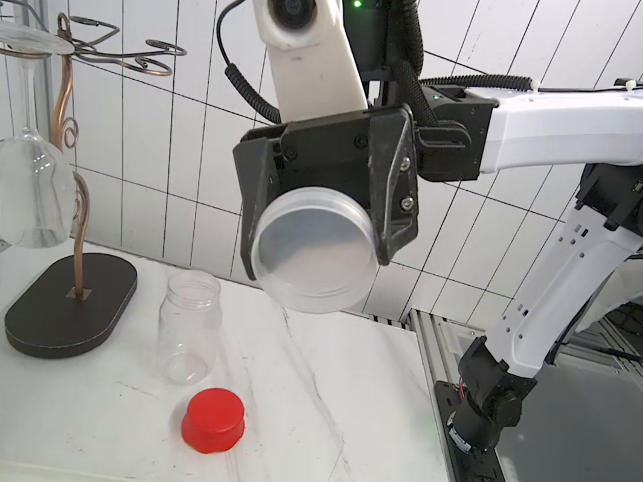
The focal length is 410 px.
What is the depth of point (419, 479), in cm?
51.6
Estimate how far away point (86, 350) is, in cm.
51.5
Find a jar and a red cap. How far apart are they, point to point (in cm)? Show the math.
Jar: at (190, 309), depth ≈ 49.0 cm
Red cap: at (214, 417), depth ≈ 46.5 cm
Difference across the image ≈ 12.0 cm
Depth difference = 49.0 - 46.5 = 2.5 cm
Distance = √(difference across the image² + depth difference²) = √(12.0² + 2.5²) = 12.3 cm
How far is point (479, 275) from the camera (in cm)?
81.0
